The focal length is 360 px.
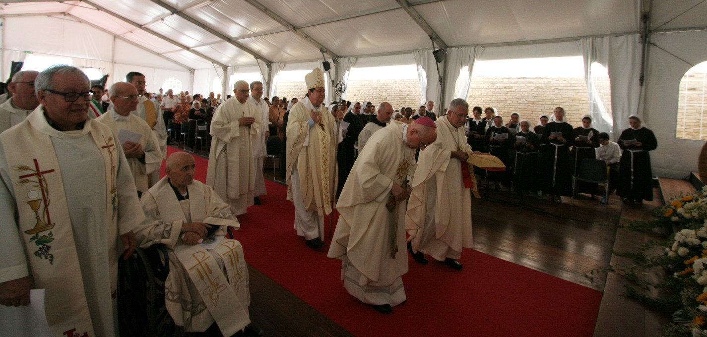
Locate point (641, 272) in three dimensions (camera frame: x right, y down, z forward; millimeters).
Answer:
(2963, 1070, 3658)

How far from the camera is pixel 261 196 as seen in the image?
6.47 metres

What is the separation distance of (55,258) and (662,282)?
4.69 metres

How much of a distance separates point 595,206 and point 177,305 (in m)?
7.62

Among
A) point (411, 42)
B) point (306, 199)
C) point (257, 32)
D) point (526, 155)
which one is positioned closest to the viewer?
point (306, 199)

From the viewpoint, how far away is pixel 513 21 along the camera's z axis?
8758mm

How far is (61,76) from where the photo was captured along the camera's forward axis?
1684 millimetres

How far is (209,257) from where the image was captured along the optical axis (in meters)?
2.32

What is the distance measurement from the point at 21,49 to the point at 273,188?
17.8 meters

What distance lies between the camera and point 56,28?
18.0 m

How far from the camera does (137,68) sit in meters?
21.8

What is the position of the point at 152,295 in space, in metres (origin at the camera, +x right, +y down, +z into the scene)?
(-1.23, 0.78, 2.18)

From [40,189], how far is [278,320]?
5.89 ft

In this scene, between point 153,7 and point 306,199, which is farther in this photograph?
point 153,7

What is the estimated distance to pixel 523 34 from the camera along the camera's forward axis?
9242 millimetres

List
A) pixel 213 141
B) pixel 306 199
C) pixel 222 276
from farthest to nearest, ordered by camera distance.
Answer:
pixel 213 141 → pixel 306 199 → pixel 222 276

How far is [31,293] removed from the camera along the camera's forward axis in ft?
5.21

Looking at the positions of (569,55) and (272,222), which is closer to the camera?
(272,222)

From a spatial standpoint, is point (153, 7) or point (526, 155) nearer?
point (526, 155)

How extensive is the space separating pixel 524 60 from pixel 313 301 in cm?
949

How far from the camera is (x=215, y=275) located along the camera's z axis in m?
2.30

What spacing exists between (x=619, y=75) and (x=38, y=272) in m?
10.5

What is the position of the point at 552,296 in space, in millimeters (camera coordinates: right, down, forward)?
(1911, 1224, 3404)
